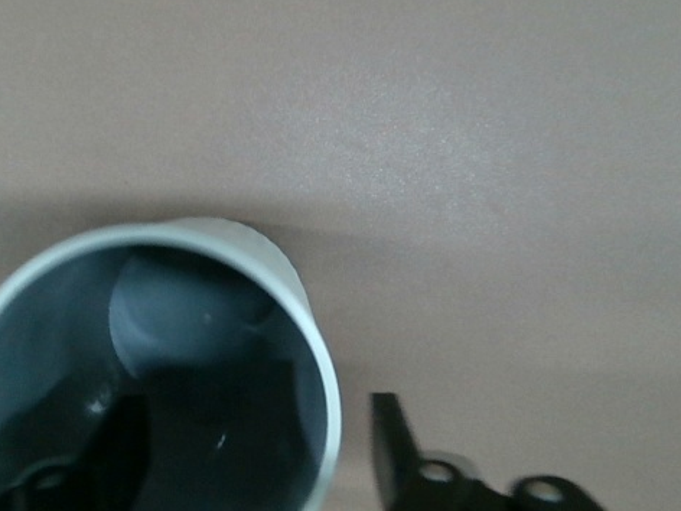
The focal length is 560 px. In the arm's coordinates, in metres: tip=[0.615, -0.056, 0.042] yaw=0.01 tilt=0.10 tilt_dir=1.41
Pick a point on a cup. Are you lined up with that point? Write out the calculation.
Cup: pixel (191, 300)
Where the gripper would land: (262, 383)
Error right in the image ≈ -0.025 m
Error up in the image ≈ 0.028 m
Image right, in the arm's axes = (cos(yaw), sin(yaw)) = (cos(0.01), sin(0.01)) = (1.000, 0.010)
Image up, in the arm's axes = (-sin(yaw), cos(yaw)) = (-0.010, 1.000)
Move = error right · image right + error up · image up = -0.025 · (1.000, 0.010) + 0.028 · (-0.010, 1.000) = (-0.025, 0.028) m
Target = tip + move = (0.615, -0.056) + (-0.025, 0.028) = (0.590, -0.028) m
Length of the move = √((-0.025)² + 0.028²) = 0.038 m
Lined up (within 0.02 m)? 0.038 ≥ 0.02, so no
